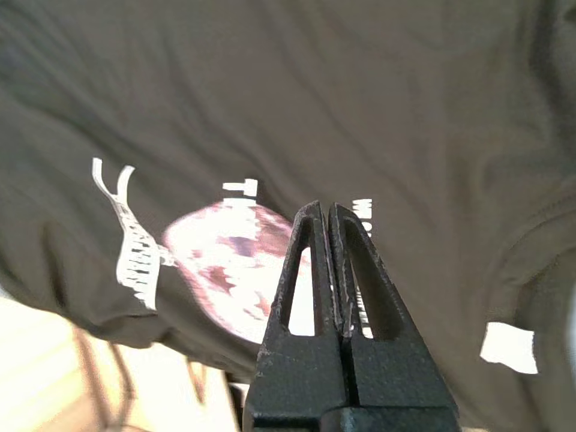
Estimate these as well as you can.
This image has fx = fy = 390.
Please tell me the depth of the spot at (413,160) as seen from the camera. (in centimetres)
Somewhere near 21.0 cm.
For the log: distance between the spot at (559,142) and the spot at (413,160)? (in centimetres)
Straight line: 6.7 cm.
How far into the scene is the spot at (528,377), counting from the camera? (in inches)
8.4 in or so.
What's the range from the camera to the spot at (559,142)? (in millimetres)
Around 173 mm.
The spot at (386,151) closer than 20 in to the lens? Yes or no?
Yes
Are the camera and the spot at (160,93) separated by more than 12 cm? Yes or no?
Yes
